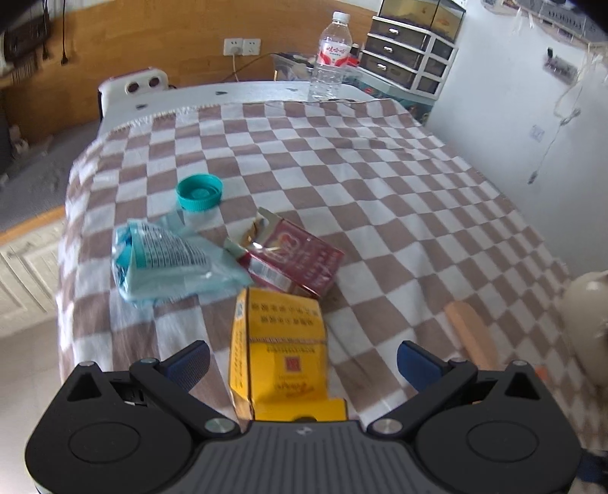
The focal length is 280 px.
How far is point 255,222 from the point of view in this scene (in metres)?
0.249

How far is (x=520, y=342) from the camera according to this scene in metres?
0.237

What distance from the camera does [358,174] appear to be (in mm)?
357

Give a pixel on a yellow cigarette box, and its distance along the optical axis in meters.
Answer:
(279,342), 0.165 meters

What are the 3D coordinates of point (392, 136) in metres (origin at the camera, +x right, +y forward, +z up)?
(0.170, 0.476, 0.268)

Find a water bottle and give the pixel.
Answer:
[330,57]

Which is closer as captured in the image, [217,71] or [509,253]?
[509,253]

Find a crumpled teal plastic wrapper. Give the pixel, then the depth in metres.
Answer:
[167, 258], 0.165 metres

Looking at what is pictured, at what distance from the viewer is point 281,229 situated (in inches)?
9.34

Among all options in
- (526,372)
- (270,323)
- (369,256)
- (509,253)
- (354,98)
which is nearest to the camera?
(526,372)

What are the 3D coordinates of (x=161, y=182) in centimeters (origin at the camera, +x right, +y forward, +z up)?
(-16.4, 28.6, 11.0)

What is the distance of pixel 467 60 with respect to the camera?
0.746 m

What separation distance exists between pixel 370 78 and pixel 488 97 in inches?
19.00

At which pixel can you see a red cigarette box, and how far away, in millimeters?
(300, 258), 223 millimeters

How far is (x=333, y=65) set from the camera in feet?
1.402

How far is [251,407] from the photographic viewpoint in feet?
0.478

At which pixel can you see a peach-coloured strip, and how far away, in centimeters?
(467, 334), 22.1 centimeters

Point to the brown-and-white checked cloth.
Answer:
[380, 182]

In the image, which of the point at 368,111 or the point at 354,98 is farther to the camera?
the point at 354,98

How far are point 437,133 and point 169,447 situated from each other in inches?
53.54

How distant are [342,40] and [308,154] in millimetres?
279

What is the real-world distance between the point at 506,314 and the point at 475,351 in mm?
89

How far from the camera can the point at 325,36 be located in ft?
1.260
